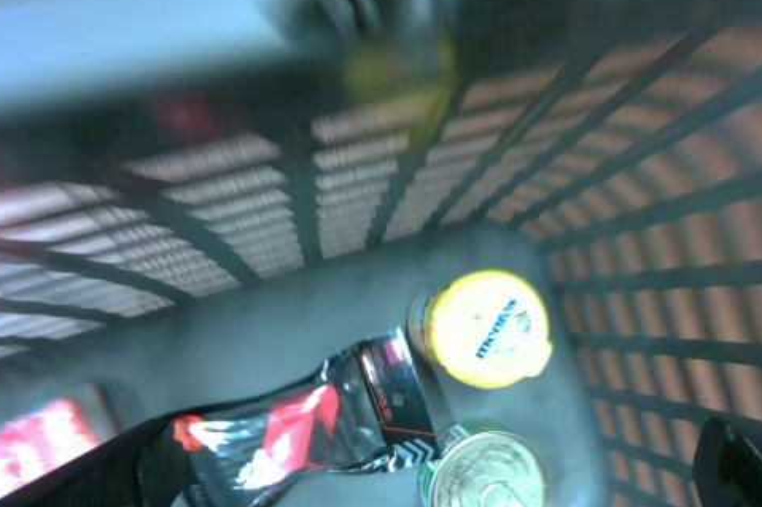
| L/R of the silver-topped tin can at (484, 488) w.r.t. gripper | right |
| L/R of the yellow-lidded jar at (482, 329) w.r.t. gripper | right |
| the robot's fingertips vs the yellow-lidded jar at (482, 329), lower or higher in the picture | lower |
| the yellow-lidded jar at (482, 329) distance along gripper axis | 13 cm |
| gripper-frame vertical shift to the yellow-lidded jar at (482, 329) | down 6 cm |
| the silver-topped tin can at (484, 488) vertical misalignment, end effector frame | down 19 cm |
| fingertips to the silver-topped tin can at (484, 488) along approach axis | 15 cm |
